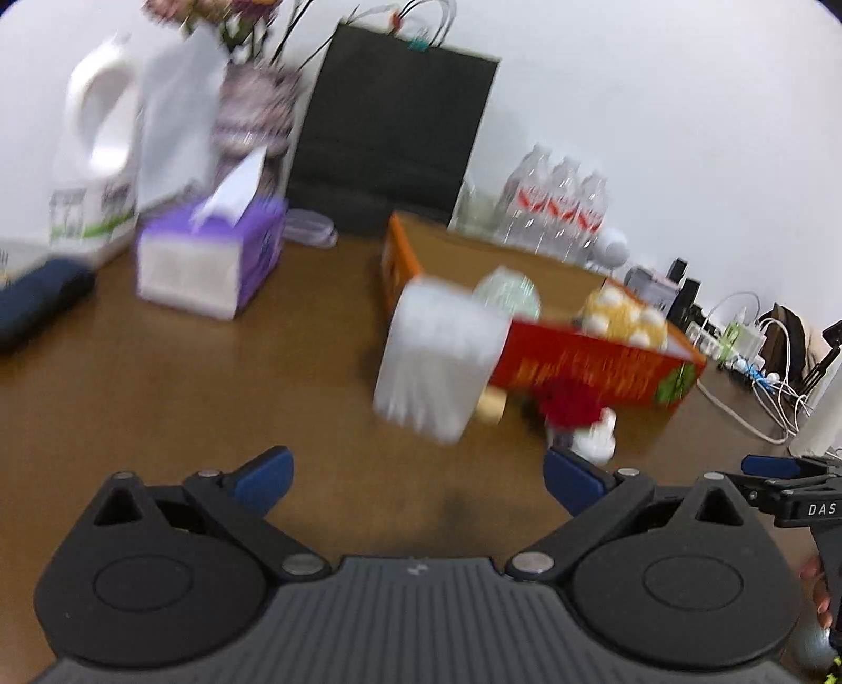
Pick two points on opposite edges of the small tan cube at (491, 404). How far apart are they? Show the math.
True span ≈ 2.6 cm
Endpoints: (484, 422), (498, 389)
Span in the image = √((498 - 484)² + (422 - 389)²) = 36 px
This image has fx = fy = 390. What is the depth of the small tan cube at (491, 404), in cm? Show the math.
Depth = focal length · true span / span in the image = 390 · 2.6 / 36 = 28.2 cm
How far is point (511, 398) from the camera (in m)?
0.306
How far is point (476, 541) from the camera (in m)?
0.184
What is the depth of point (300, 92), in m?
0.495
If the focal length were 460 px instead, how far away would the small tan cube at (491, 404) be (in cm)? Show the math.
Depth = focal length · true span / span in the image = 460 · 2.6 / 36 = 33.2 cm
